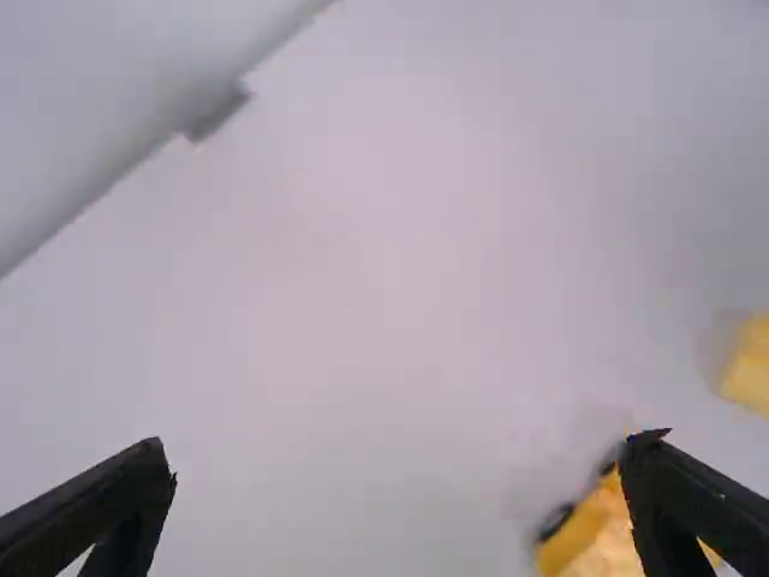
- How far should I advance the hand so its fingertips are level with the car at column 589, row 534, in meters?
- Close to 0.078 meters.
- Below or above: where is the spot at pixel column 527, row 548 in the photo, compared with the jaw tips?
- The spot at pixel column 527, row 548 appears below the jaw tips in the photo.
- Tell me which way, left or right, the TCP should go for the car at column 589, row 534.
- That's right.
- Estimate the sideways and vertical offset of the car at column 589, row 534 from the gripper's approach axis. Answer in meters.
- Shift 0.092 meters right and 0.128 meters down.
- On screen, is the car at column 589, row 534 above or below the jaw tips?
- The car at column 589, row 534 appears below the jaw tips in the photo.
